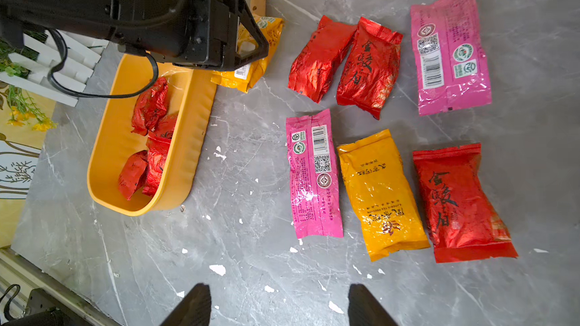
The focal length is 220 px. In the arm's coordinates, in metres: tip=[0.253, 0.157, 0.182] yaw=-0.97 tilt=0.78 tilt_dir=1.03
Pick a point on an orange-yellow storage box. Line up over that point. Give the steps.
Orange-yellow storage box: pixel (187, 132)
Where the gripper would land: (335, 252)
Gap right in the image ≈ -0.184 m
Gap up in the image ≈ 0.142 m
Image right, in the arm's axes = (cos(yaw), sin(yaw)) = (cos(-0.97), sin(-0.97)) = (0.565, -0.825)
Image up, in the arm's axes = (-sin(yaw), cos(yaw)) = (0.825, 0.565)
Move = gap right × image right + gap up × image up = -0.184 × (0.565, -0.825) + 0.142 × (0.825, 0.565) = (0.013, 0.232) m
Target = tip + move = (0.253, 0.157) + (0.013, 0.232) = (0.266, 0.389) m
Length of the move = √(0.013² + 0.232²) = 0.232 m
Already lined up (within 0.02 m)? 0.232 ≥ 0.02, so no
